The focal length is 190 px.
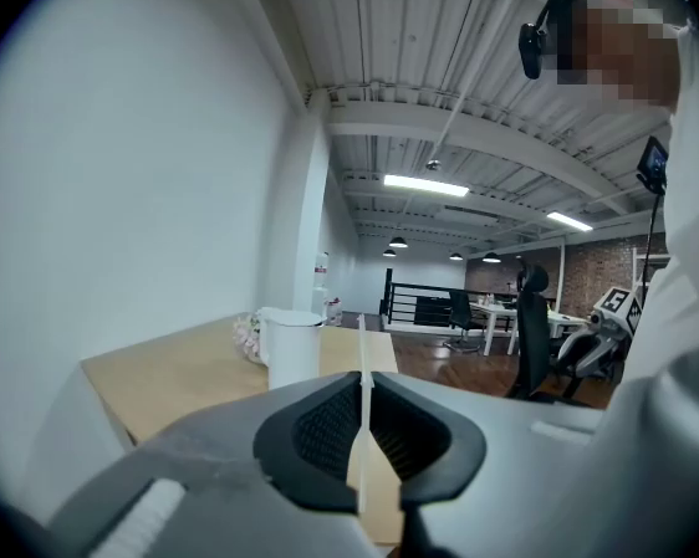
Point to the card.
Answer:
[366, 404]

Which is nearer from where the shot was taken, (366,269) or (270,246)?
(270,246)

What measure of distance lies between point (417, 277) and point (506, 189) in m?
2.654

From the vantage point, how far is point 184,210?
0.638 m

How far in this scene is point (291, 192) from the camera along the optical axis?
139.1cm

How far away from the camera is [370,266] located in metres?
4.523

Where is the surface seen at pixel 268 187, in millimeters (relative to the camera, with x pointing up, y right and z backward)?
(670, -598, -1233)

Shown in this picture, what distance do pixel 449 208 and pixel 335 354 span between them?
391.5 cm

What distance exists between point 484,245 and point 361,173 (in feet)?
11.534

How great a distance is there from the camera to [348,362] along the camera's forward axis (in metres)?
0.659

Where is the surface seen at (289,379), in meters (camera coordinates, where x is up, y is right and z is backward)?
(-0.227, -0.136, -0.386)

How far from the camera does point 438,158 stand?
88.91 inches

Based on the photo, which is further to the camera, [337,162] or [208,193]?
[337,162]

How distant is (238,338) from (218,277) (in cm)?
52.6

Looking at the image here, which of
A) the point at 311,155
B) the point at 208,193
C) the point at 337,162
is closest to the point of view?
the point at 208,193

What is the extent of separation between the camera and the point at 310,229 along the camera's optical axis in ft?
5.263

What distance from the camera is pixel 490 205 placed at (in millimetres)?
2914

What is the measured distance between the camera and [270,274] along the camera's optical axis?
1.396 metres
